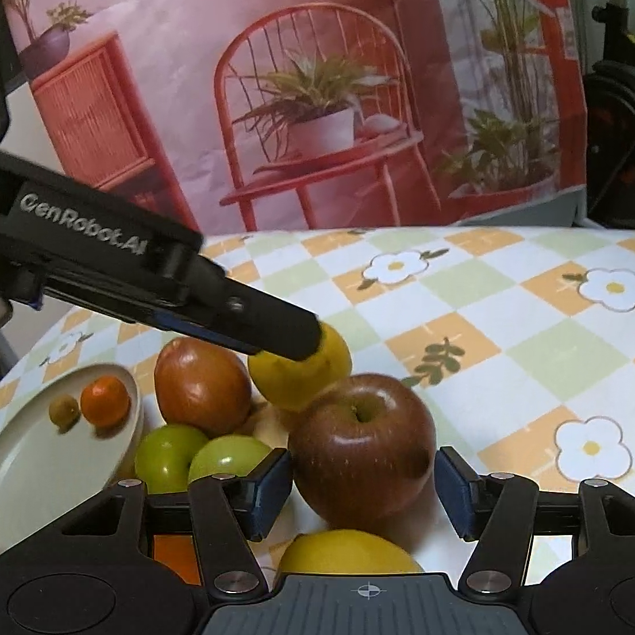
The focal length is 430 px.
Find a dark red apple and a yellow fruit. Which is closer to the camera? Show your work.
Dark red apple: at (362, 445), depth ≈ 13.9 cm
Yellow fruit: at (285, 383), depth ≈ 22.1 cm
Comparison: 13.9 < 22.1
Closer: dark red apple
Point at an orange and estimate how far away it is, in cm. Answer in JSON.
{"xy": [103, 399], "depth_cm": 26.9}
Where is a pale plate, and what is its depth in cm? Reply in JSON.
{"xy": [37, 471], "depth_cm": 26.2}
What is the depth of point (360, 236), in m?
0.432
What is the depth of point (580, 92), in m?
0.878
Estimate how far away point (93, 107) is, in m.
0.601
